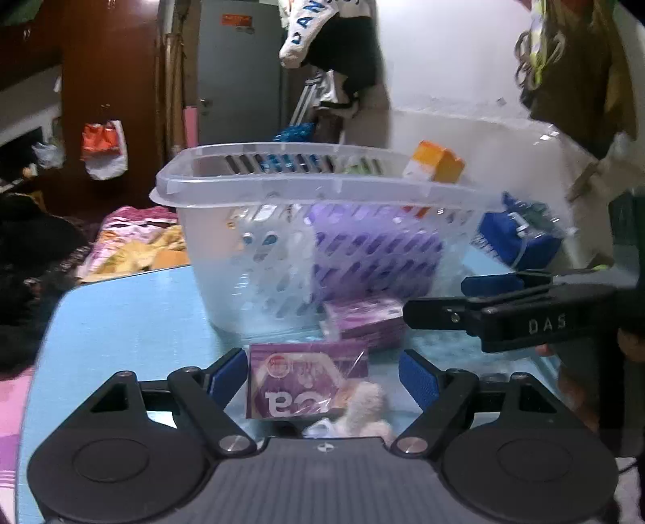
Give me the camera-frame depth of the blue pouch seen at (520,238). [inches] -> 25.0 in
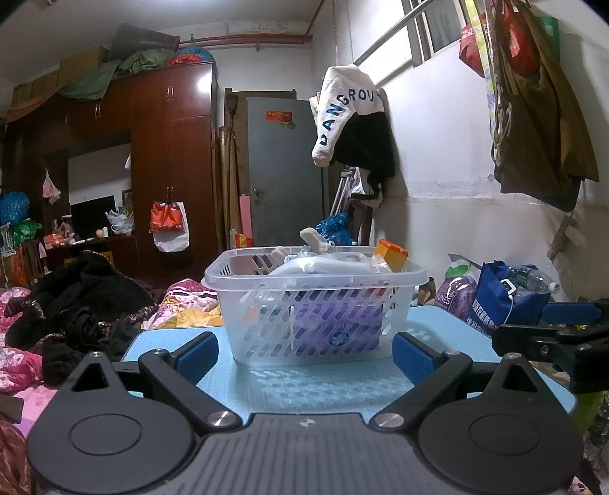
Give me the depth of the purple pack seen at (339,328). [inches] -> 14.0 in
